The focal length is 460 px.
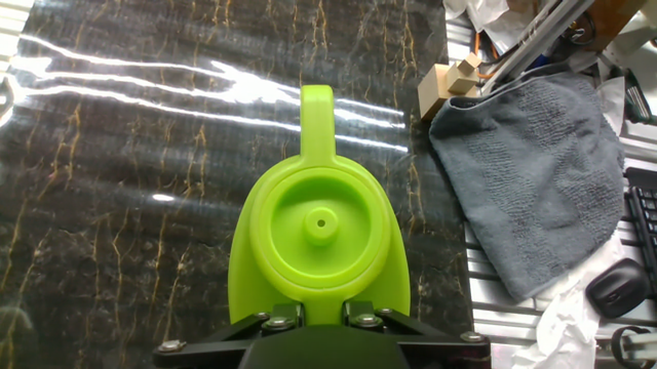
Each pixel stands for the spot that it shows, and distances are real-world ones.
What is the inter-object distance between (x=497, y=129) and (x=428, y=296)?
294 millimetres

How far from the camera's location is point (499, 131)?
0.721m

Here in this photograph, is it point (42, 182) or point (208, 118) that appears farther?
point (208, 118)

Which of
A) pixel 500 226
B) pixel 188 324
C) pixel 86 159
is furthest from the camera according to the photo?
pixel 500 226

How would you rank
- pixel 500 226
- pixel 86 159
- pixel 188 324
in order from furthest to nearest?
pixel 500 226 > pixel 86 159 > pixel 188 324

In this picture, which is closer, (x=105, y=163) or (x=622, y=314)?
(x=105, y=163)

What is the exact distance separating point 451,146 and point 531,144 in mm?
140

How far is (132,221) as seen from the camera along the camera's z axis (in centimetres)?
53.2

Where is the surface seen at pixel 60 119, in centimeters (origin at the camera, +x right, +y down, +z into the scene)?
(-32.4, -7.2, 55.6)

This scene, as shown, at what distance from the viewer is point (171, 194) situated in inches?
21.90

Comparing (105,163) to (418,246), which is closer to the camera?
(105,163)

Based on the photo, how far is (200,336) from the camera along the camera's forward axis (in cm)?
50.3

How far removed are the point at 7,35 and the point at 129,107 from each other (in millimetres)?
176

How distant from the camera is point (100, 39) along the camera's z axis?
2.010ft

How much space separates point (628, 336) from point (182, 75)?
2.215ft

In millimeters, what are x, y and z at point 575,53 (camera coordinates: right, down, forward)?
(422, -219, 808)

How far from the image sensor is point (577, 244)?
65.9 centimetres

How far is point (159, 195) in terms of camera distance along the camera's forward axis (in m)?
0.552

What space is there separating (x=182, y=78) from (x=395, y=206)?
336 mm

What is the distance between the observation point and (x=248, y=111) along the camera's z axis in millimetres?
630

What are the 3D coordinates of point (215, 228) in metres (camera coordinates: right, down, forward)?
(-0.139, 0.057, 0.554)

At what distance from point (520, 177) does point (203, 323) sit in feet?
1.577

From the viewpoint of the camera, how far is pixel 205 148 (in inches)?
23.29
